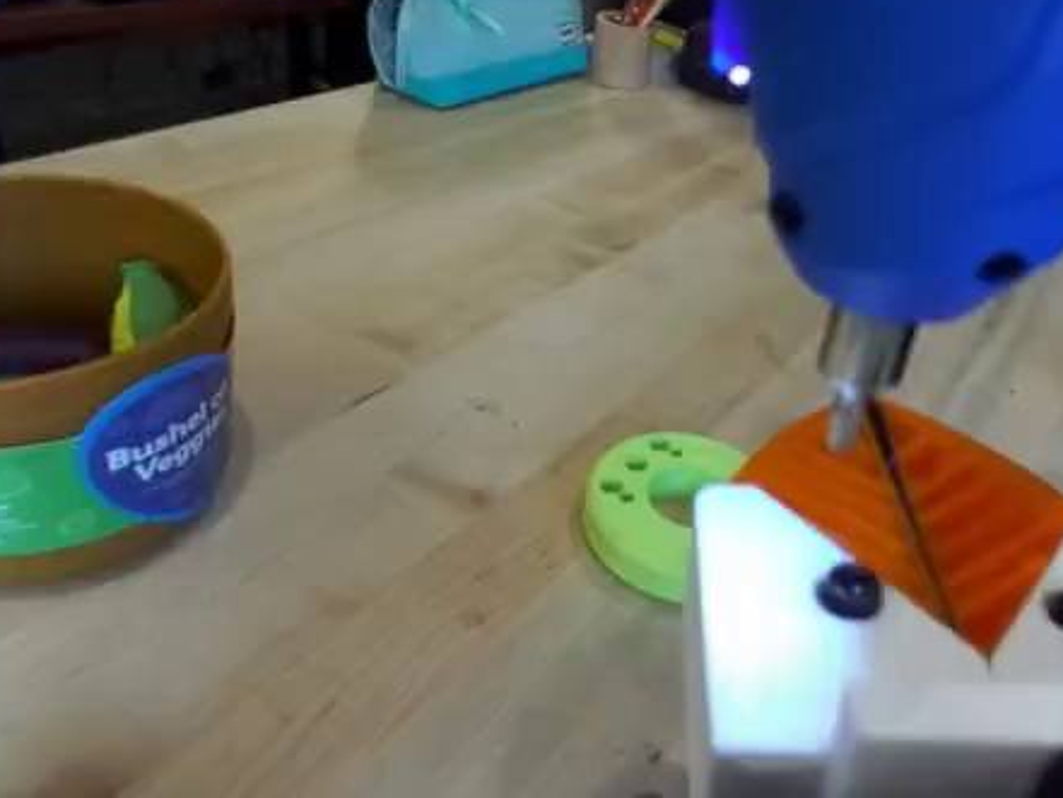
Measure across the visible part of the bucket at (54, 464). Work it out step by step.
True size ≈ 14.4 cm
Edges: (62, 179), (62, 579)
Apparent size = 579 - 179 = 400 px
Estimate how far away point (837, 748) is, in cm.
7.5
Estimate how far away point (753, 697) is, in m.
0.082
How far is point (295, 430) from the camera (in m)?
0.386
